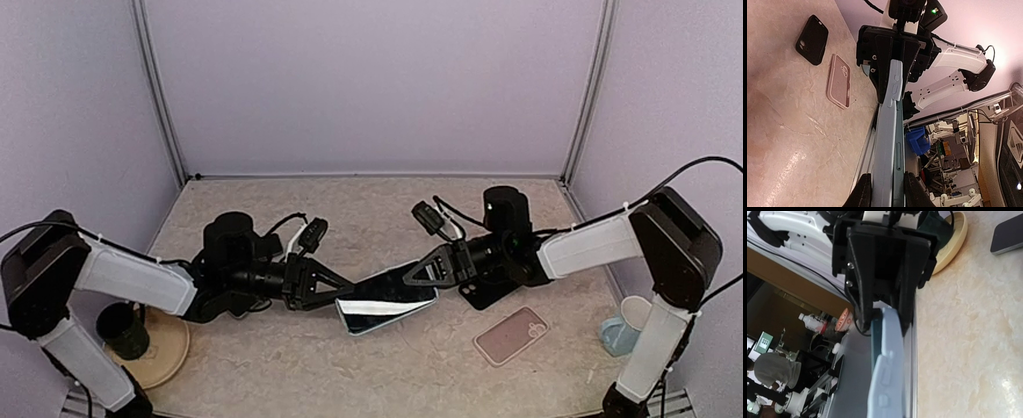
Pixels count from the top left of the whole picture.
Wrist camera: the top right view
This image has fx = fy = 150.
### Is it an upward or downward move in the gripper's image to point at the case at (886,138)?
up

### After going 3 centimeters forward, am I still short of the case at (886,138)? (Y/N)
N.

